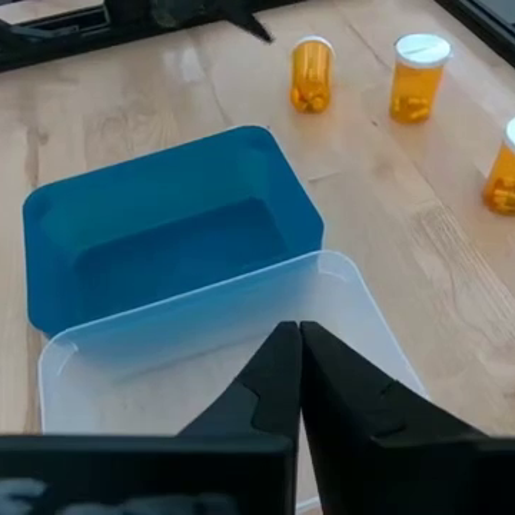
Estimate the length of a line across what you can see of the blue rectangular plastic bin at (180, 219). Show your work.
Real span ~ 18.5 cm
Edges: (28, 266), (298, 180)
Span in pixels = sqrt((298 - 28)**2 + (266 - 180)**2) = 283 px
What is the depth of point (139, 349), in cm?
29.4
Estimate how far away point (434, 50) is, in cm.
38.9
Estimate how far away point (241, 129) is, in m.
0.35
